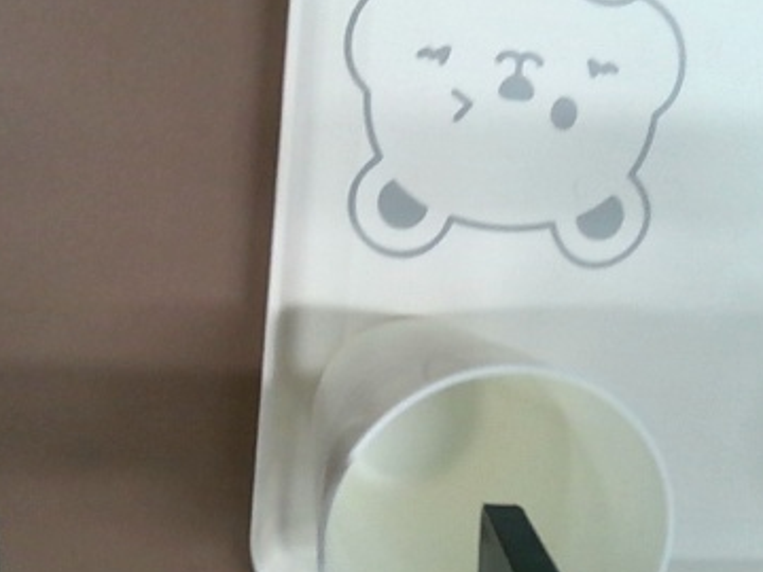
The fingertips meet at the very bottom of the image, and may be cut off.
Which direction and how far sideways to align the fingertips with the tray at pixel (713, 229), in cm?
Maybe 14.2 centimetres right.
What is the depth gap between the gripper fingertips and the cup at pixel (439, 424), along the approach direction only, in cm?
8.3 centimetres from the fingertips.
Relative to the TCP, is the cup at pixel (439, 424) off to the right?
Yes.
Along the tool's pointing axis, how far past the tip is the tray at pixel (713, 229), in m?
Still 0.094 metres.
